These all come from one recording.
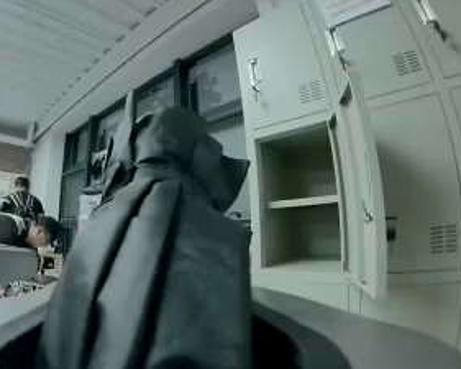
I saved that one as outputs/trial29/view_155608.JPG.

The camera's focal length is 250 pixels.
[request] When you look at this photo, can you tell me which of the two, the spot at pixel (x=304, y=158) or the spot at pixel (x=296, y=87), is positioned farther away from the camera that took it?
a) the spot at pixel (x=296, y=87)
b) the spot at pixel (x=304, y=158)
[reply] b
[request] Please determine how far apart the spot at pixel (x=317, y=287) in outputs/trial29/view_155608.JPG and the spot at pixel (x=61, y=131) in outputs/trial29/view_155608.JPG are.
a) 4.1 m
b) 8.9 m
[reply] a
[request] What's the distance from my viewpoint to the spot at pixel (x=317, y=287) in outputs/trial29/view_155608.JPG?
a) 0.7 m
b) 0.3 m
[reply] a
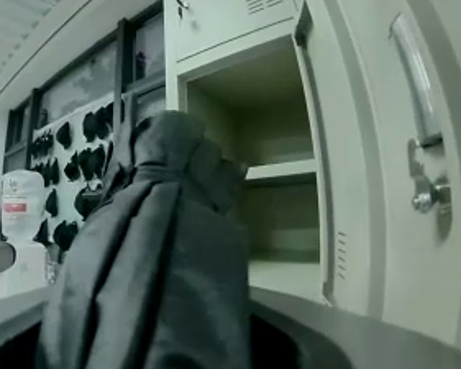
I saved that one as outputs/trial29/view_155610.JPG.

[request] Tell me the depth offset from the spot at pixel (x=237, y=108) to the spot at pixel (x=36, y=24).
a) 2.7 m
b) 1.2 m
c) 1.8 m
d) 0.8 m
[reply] d
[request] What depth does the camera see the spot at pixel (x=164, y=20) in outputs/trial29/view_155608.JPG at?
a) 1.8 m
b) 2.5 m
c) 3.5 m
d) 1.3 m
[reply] a
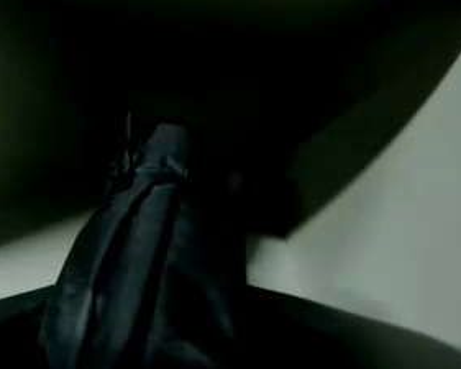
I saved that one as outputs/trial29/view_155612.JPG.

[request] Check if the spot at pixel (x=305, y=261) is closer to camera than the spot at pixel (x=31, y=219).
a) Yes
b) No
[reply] b
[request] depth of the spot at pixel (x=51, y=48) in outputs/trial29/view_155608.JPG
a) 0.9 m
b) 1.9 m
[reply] b
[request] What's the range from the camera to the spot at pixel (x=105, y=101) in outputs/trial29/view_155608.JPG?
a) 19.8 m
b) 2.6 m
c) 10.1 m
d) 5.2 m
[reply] b
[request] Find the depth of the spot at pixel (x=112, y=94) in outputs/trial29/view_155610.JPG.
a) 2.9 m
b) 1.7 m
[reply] b
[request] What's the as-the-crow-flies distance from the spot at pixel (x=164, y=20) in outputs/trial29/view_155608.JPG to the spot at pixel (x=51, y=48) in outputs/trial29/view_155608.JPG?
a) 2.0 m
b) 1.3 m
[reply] b
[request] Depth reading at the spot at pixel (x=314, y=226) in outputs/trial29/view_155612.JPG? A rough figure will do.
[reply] 0.2 m
